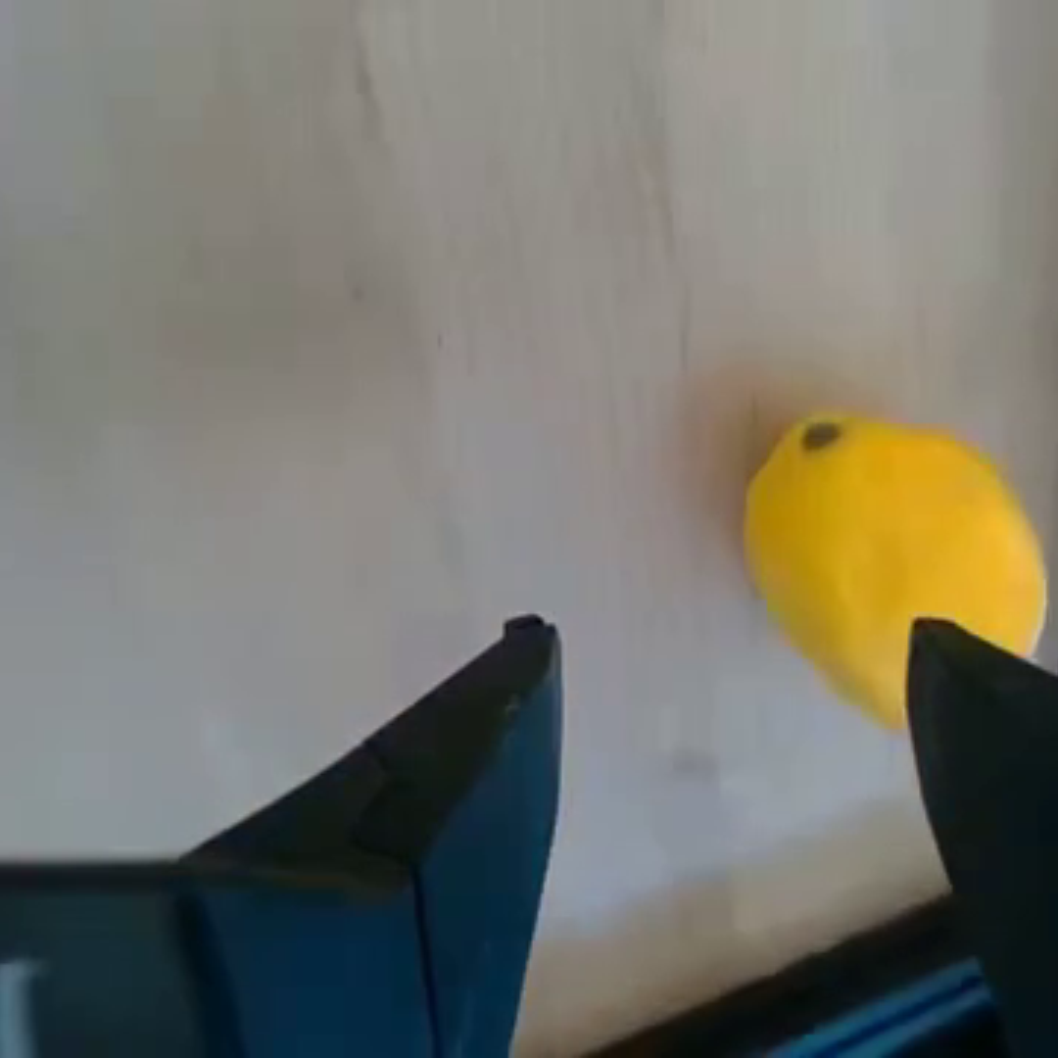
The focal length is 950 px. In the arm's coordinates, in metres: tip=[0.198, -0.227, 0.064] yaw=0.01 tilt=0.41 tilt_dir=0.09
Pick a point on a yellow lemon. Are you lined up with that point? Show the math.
Yellow lemon: at (891, 539)
Going straight down, the gripper lands at: (523, 507)
Error right in the picture ≈ 0.054 m
Error up in the picture ≈ -0.002 m
Picture right, in the arm's axes = (cos(yaw), sin(yaw)) = (cos(0.01), sin(0.01)) = (1.000, 0.010)
Picture up, in the arm's axes = (-sin(yaw), cos(yaw)) = (-0.010, 1.000)
Move = error right × picture right + error up × picture up = 0.054 × (1.000, 0.010) + (-0.002) × (-0.010, 1.000) = (0.054, -0.001) m
Target = tip + move = (0.198, -0.227) + (0.054, -0.001) = (0.252, -0.228) m
Length of the move = √(0.054² + (-0.001)²) = 0.054 m
Lined up (within 0.02 m)? 0.054 ≥ 0.02, so no
